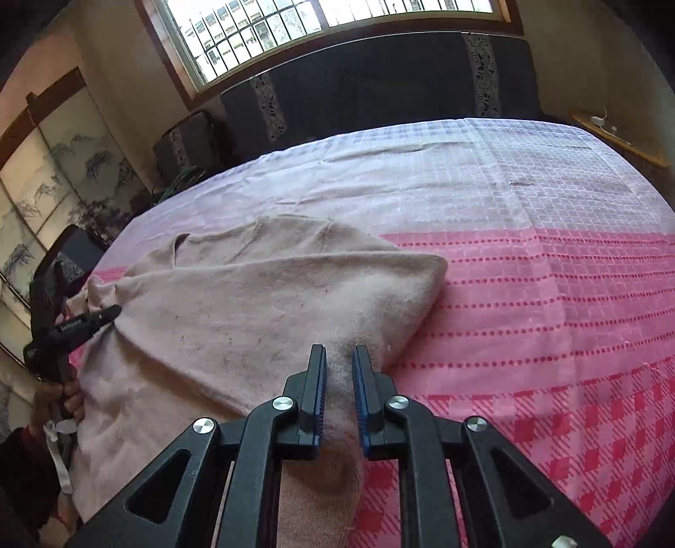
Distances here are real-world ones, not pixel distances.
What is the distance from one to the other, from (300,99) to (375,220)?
45.54 inches

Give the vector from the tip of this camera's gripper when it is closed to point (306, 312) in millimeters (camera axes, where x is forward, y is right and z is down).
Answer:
(51, -21, -19)

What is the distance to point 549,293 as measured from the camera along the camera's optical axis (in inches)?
5.63

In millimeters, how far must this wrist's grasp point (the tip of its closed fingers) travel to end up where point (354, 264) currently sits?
85

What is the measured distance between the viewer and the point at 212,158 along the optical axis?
133.0 cm

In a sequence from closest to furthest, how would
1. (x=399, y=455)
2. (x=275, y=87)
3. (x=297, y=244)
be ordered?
(x=399, y=455) < (x=297, y=244) < (x=275, y=87)

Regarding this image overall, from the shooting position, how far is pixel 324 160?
0.387 meters

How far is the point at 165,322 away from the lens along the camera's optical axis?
22.8cm

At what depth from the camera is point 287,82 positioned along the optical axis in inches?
38.01

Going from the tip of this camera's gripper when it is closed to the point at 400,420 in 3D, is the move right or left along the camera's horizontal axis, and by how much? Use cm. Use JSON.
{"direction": "right", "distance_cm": 1.9}

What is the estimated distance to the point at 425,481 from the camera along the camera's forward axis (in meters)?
0.046

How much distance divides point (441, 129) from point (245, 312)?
413 millimetres

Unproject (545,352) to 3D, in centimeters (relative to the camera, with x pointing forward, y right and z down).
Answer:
(12.3, 13.5, 4.1)

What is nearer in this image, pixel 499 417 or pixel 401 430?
pixel 401 430

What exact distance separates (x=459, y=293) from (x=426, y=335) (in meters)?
0.042

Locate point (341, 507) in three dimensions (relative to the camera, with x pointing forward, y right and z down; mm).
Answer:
(105, 3, 121)

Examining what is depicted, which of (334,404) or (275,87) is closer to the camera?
(334,404)

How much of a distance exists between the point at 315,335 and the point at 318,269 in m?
0.061

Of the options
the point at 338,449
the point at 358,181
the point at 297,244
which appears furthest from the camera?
the point at 358,181

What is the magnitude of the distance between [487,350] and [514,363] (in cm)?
2.1

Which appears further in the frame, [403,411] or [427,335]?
[427,335]

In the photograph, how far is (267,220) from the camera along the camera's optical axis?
29.5 centimetres

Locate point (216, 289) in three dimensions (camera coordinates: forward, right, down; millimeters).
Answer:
(231, -113, 2)

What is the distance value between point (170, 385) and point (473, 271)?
0.275m

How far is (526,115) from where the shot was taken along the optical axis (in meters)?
0.717

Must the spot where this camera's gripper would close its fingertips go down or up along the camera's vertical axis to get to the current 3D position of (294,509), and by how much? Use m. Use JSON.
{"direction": "down", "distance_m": 0.094}

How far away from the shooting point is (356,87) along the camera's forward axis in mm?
908
